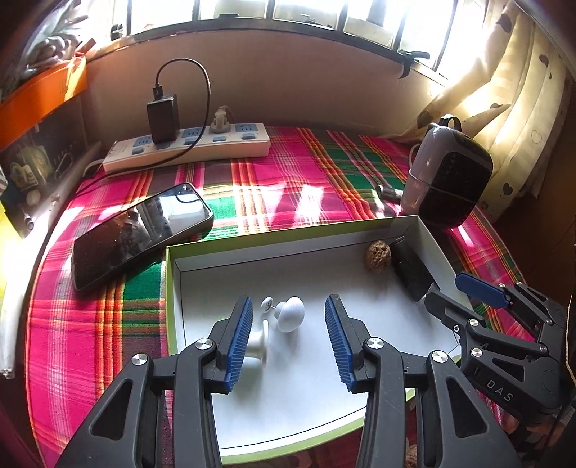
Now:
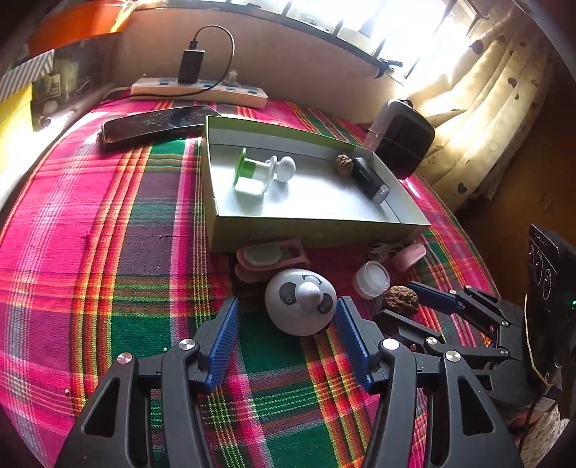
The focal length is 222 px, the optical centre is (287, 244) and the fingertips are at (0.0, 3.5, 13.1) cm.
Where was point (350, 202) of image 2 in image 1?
[386, 323]
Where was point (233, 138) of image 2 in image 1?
[215, 259]
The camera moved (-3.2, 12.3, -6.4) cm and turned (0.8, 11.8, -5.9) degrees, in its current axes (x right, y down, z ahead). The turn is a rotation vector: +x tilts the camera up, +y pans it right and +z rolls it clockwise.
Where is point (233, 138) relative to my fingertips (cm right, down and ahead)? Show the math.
Match in image 1: (215, 259)
Lens distortion: too large to triangulate
Depth by eye ≈ 21.8 cm
Right of the camera ≈ -5.9 cm
Down from the camera ≈ -11.6 cm
Offset = (right, down, depth) - fingertips = (-5.9, -11.6, 21.8) - (0.0, 3.5, 13.1) = (-5.9, -15.1, 8.7) cm
Between the fingers? no
